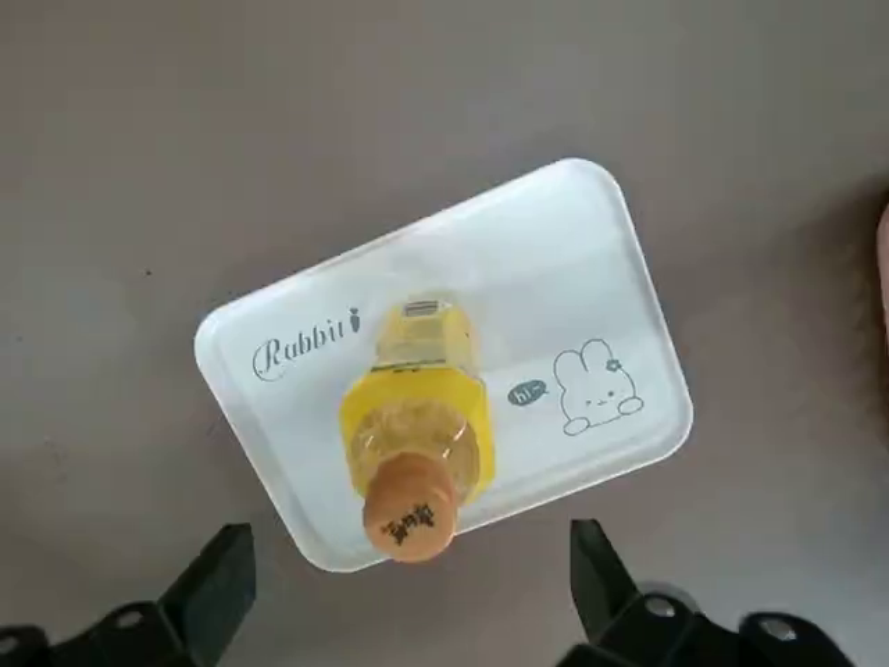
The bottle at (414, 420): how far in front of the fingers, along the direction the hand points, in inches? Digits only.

1.5

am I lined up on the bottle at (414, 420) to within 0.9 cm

no

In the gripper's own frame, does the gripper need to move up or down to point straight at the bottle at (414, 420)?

up

